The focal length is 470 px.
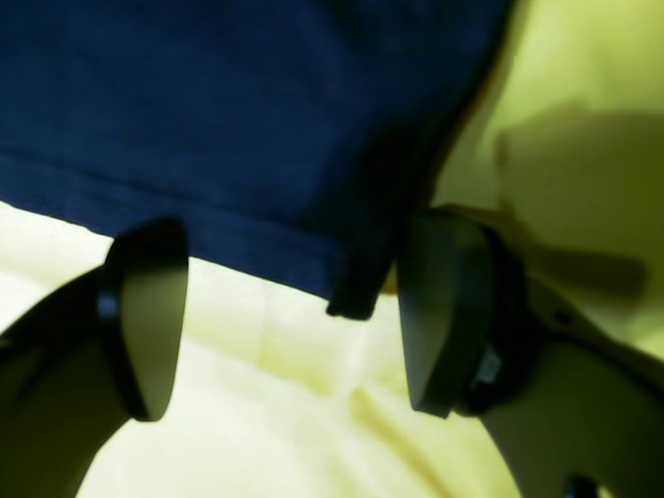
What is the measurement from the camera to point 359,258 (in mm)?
143

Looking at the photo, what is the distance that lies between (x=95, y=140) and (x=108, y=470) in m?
0.178

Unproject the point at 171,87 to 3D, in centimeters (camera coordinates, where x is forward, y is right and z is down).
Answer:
(15.1, -5.3, -5.3)

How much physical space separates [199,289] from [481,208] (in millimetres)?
105

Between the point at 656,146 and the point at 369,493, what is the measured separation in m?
0.146

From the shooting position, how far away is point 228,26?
5.43 inches

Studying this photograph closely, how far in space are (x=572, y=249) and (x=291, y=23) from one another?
0.097 metres

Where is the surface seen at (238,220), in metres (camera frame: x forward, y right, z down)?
(0.159, -0.032, -0.010)

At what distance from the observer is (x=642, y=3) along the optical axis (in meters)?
0.105

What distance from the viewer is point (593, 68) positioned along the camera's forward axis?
112mm

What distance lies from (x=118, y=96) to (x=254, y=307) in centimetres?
8.8

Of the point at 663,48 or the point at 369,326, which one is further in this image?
the point at 369,326

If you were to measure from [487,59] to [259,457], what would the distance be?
0.168 metres

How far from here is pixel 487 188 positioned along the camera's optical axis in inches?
5.04

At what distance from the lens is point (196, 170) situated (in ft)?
0.519

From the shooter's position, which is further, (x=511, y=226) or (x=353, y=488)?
(x=353, y=488)

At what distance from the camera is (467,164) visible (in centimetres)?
12.8

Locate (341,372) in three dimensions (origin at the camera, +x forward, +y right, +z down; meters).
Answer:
(0.164, 0.003, 0.043)

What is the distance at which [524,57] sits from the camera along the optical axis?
116 mm

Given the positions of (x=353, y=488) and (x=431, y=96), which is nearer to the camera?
(x=431, y=96)

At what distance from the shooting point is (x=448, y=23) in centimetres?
11.8
